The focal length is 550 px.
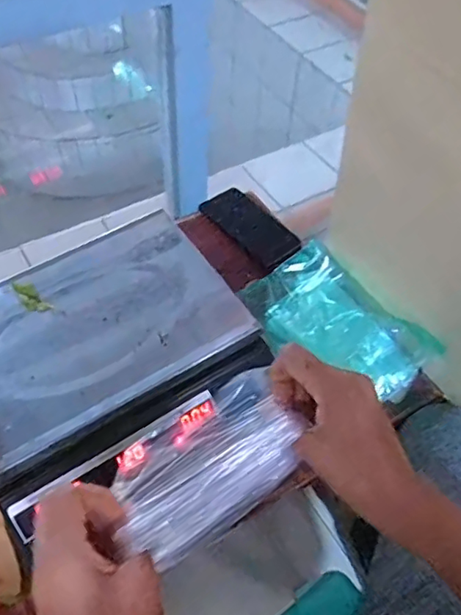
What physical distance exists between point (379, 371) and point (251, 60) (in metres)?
1.72

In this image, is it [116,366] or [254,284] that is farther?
[254,284]

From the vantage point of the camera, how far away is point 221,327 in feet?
2.04

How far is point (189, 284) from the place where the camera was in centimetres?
65.1

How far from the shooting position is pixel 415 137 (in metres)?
0.56

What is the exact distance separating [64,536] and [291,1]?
2.03 meters

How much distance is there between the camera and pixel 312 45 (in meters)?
1.83

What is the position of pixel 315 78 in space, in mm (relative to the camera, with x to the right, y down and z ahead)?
(280, -761, 1854)

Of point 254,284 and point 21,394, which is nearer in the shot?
point 21,394

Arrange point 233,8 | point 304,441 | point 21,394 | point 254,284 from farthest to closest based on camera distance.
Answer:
point 233,8 > point 254,284 > point 21,394 > point 304,441

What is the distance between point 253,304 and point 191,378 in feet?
0.70

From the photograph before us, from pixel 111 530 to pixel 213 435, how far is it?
0.10 meters

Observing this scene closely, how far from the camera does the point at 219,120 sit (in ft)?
7.61

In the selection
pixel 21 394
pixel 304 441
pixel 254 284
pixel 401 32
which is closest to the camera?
pixel 304 441

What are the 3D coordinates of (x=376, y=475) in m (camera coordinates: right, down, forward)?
(0.095, 0.110, 0.367)

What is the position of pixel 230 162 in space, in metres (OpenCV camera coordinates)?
(-0.001, -0.615, 2.356)

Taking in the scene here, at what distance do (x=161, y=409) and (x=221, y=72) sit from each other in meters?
1.96

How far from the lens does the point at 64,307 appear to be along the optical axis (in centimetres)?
63.9

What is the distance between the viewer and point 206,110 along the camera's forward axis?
92.35 inches

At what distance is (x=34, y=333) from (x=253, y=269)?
0.35 m

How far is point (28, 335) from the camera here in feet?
2.02

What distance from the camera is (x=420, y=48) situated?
500mm

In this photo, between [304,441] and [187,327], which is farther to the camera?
[187,327]
